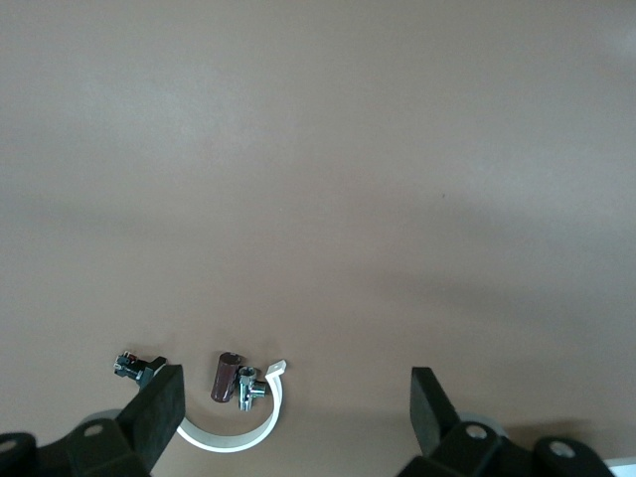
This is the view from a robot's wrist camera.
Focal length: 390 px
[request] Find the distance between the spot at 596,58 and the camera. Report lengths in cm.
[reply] 44.9
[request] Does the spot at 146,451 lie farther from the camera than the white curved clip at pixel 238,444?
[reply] no
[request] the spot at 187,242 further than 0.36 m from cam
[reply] yes
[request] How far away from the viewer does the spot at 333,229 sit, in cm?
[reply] 49.6
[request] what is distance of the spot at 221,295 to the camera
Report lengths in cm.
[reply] 51.6
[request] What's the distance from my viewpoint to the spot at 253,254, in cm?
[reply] 50.4
